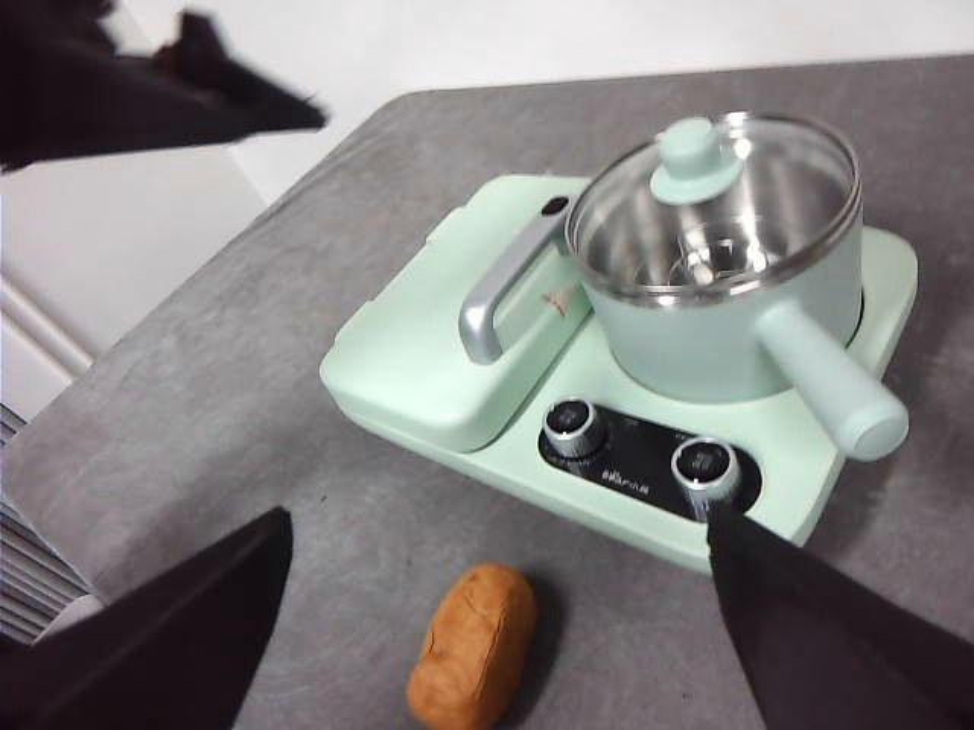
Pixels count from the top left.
Would a robot be mistaken if it reported that the lid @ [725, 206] appears left of the potato in the camera image? Return JSON. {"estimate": "yes"}
If the lid and the potato traded places in a tray, with the lid moving to where the potato is, which way in the image would the lid move, left or right? Return JSON. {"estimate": "left"}
